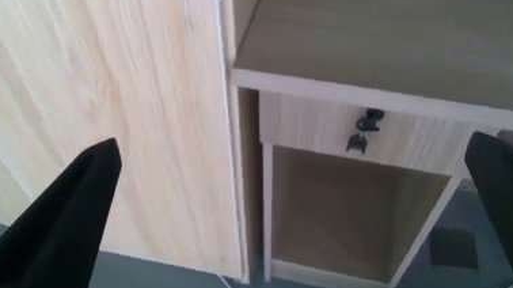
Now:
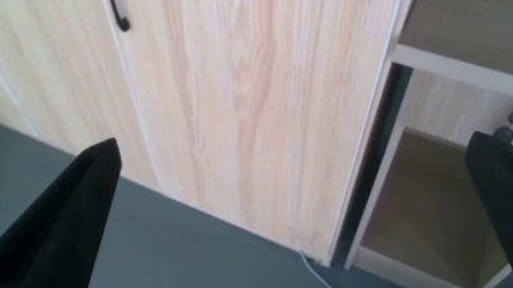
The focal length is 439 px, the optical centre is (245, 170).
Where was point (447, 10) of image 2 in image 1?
[283, 24]
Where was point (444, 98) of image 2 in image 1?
[296, 114]
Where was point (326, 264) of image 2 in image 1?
[245, 281]
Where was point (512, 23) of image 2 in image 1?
[347, 30]
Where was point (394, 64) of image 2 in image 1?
[241, 88]
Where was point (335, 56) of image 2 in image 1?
[179, 88]
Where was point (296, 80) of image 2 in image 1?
[151, 116]
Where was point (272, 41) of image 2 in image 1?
[112, 81]
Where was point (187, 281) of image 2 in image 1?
out of view
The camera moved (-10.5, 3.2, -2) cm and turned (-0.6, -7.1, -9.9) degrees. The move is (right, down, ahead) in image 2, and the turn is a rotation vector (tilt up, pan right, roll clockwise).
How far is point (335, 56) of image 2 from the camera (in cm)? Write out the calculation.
In image 1: (179, 88)
Lens distortion: small
With the camera's turn undone = (179, 88) rotated by (0.6, 7.1, 9.9) degrees = (249, 79)
Shift in x = 249 - 335 = -86 px
Pixels from centre = 249 - 245 = 4 px
Depth = (focal length * move right - pixels from centre * move ahead) / shift = (439 * (-10.5) - 4 * (-2)) / (-86) = (-4609.5 - (-8)) / (-86) = -4601.5 / (-86) = 53.5 cm
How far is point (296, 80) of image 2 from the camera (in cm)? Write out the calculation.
In image 1: (151, 116)
Lens distortion: small
With the camera's turn undone = (151, 116) rotated by (0.6, 7.1, 9.9) degrees = (217, 102)
Shift in x = 217 - 296 = -79 px
Pixels from centre = 217 - 245 = -28 px
Depth = (focal length * move right - pixels from centre * move ahead) / shift = (439 * (-10.5) - (-28) * (-2)) / (-79) = (-4609.5 - 56) / (-79) = -4665.5 / (-79) = 59.1 cm
